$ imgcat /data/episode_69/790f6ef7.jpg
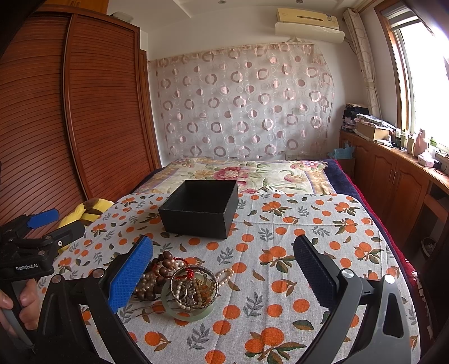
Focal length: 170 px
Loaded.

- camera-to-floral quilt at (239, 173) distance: 125.7 centimetres
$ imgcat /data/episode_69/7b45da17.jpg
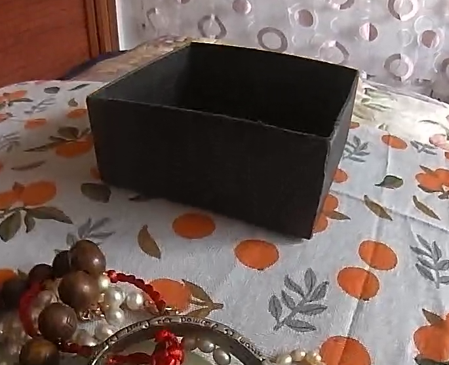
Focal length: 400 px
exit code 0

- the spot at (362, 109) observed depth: 107.8 centimetres
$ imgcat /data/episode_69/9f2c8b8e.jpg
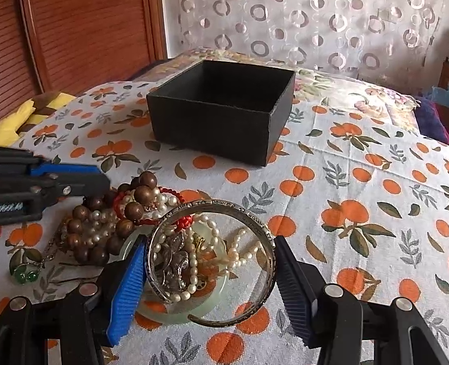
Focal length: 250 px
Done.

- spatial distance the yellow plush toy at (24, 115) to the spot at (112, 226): 52.8 centimetres
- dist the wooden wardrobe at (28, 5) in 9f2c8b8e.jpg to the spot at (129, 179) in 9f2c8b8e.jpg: 85.8 centimetres
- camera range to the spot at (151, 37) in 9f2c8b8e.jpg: 120.7 centimetres
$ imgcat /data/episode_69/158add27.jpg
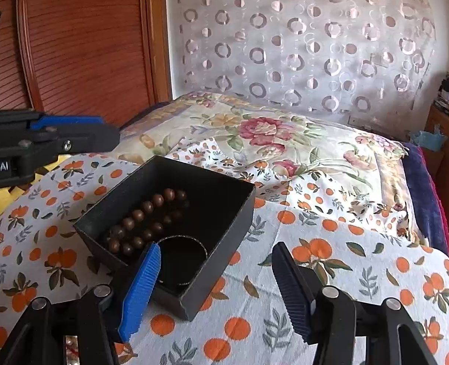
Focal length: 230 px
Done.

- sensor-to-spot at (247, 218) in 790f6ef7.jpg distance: 34.4 centimetres
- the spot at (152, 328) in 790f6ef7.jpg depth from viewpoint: 14.9 centimetres
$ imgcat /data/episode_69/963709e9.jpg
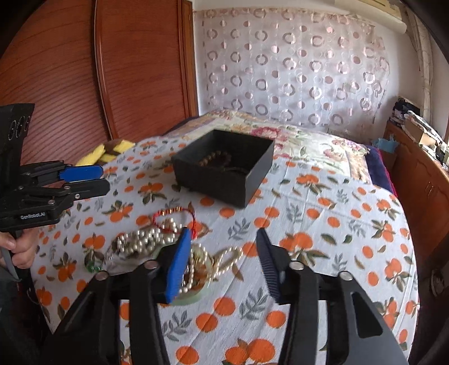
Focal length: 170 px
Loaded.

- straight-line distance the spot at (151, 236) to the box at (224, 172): 12.4 centimetres
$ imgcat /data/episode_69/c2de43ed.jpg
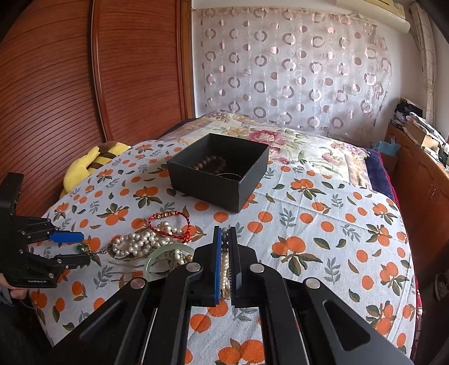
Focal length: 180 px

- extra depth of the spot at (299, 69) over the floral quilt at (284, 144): 45.7 centimetres
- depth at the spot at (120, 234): 22.1 centimetres
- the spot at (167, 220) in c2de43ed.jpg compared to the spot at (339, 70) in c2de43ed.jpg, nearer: the spot at (167, 220) in c2de43ed.jpg
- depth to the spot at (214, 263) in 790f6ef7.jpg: 25.1 centimetres
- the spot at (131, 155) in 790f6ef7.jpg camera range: 115.9 centimetres
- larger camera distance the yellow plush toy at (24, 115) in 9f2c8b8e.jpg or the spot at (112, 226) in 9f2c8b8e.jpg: the yellow plush toy at (24, 115) in 9f2c8b8e.jpg
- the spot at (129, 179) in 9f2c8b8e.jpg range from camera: 22.7 centimetres
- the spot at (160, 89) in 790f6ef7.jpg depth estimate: 197.1 centimetres
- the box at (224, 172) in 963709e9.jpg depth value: 21.5 centimetres
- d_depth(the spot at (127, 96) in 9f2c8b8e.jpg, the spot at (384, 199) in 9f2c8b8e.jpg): 17.6 centimetres
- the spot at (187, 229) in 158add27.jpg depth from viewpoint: 23.5 centimetres
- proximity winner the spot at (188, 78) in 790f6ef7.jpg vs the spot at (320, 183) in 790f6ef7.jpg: the spot at (320, 183) in 790f6ef7.jpg
